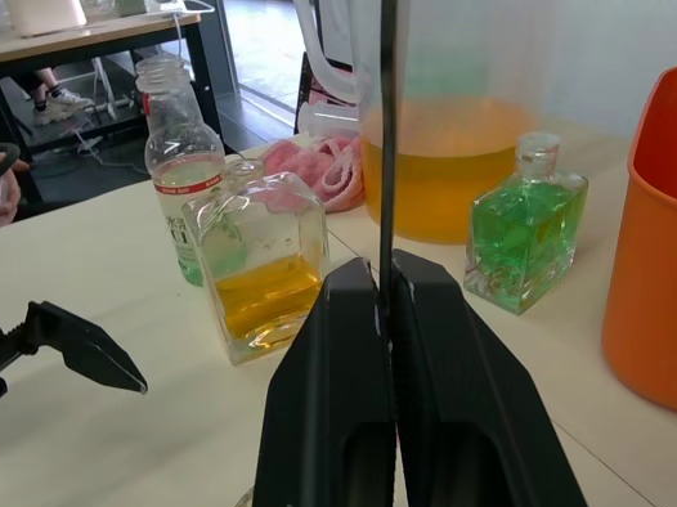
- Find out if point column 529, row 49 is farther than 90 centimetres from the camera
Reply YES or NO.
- NO.
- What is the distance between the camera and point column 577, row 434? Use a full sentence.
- The image puts point column 577, row 434 at a depth of 31.7 centimetres.
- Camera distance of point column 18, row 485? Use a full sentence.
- The z-distance from the camera to point column 18, row 485 is 30.9 centimetres.
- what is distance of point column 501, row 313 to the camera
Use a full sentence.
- The distance from the camera to point column 501, row 313 is 41.2 centimetres.
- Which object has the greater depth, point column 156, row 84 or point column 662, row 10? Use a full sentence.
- When point column 156, row 84 and point column 662, row 10 are compared by camera distance, the farther is point column 662, row 10.
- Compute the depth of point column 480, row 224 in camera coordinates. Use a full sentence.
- Seen from the camera, point column 480, row 224 lies at a depth of 39.7 centimetres.
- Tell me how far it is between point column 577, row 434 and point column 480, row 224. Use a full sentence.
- Measured in 3D, the distance from point column 577, row 434 to point column 480, row 224 is 16.0 centimetres.
